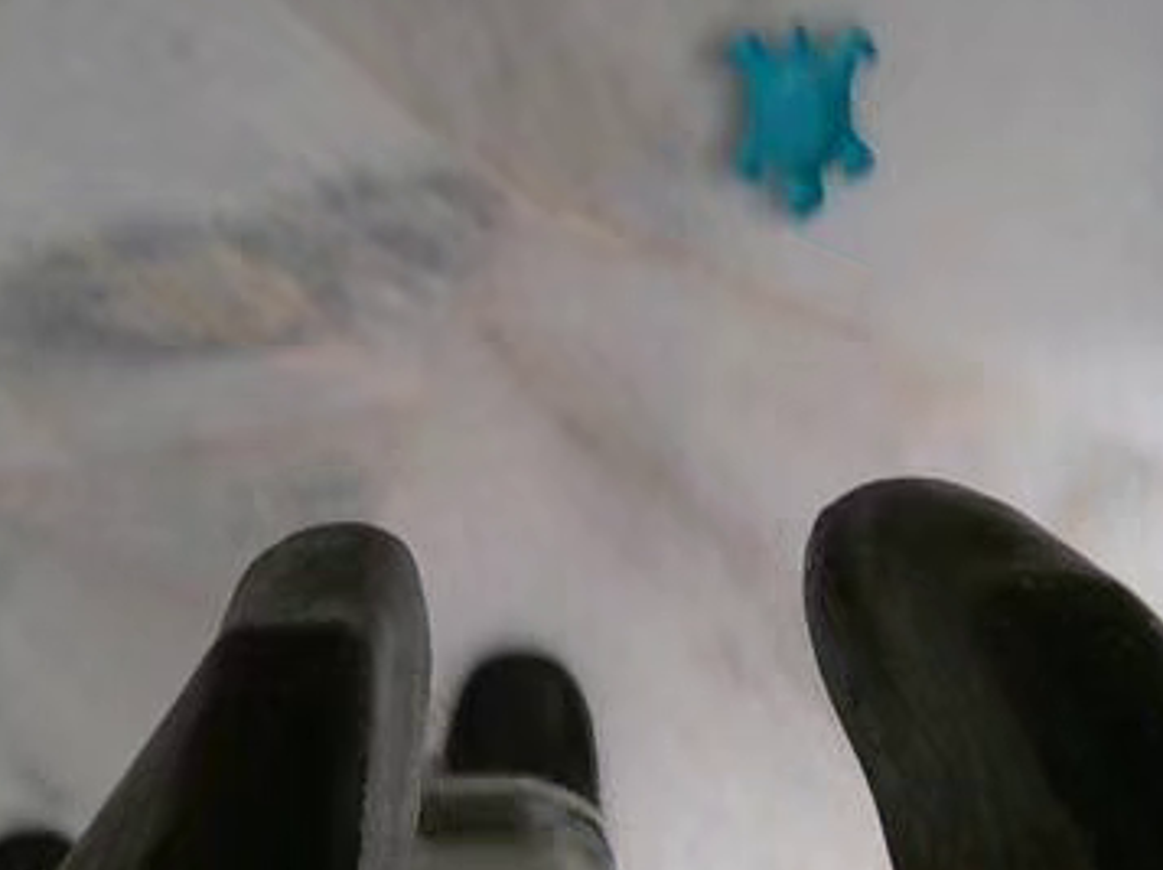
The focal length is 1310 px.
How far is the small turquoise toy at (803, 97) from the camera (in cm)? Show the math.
Actual size ≈ 9.0 cm
Edge pixels: (803, 27), (803, 216)
Size in the image = 216 − 27 = 189 px
Distance from the camera = focal length × actual size / size in the image = 1310 × 9.0 / 189 = 62.4 cm
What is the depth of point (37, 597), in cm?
67.2
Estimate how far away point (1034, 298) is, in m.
0.631
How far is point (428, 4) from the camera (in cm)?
65.6
